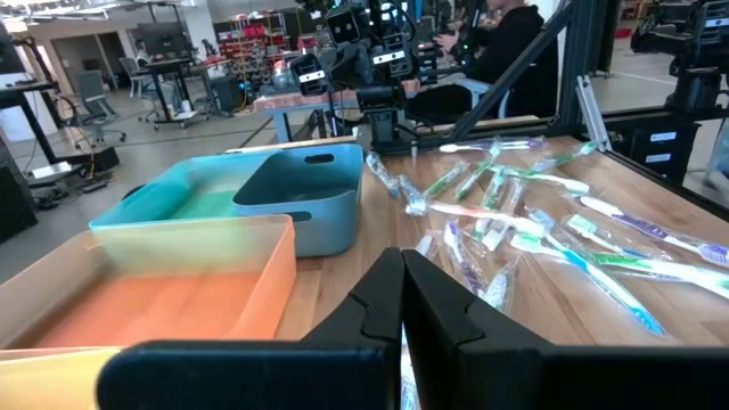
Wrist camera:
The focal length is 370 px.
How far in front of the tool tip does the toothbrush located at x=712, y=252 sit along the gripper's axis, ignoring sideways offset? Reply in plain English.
Along where the gripper points, the separation between its tips and the toothbrush located at x=712, y=252 is 21.2 cm.
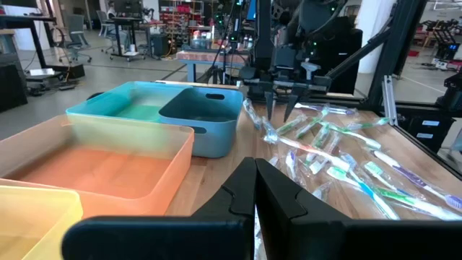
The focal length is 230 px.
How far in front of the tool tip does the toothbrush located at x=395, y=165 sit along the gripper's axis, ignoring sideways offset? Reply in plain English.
Along where the gripper points, the separation between its tips and the toothbrush located at x=395, y=165 is 28.6 cm.
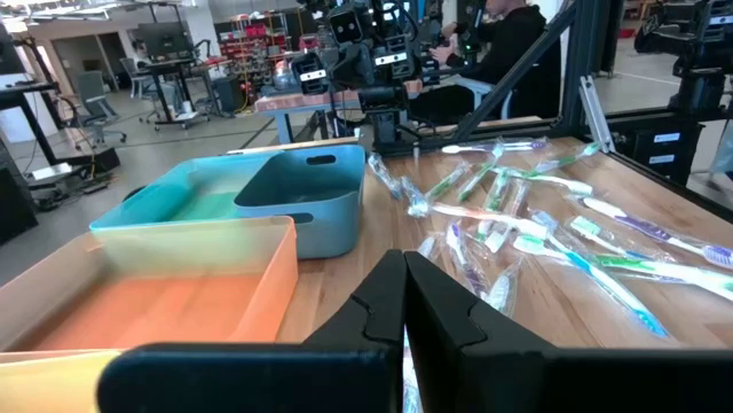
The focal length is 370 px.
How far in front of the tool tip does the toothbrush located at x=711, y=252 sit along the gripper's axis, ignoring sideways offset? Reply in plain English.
Along where the gripper points, the separation between its tips and the toothbrush located at x=711, y=252 is 21.4 cm.
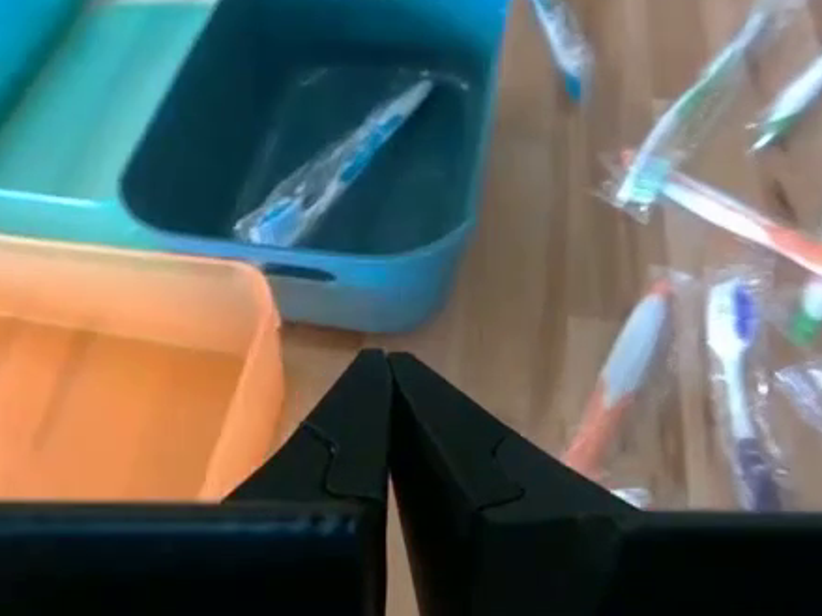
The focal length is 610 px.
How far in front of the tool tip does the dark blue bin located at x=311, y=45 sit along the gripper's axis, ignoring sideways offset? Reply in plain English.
Along where the gripper points, the separation between its tips and the dark blue bin located at x=311, y=45 is 29.7 cm.
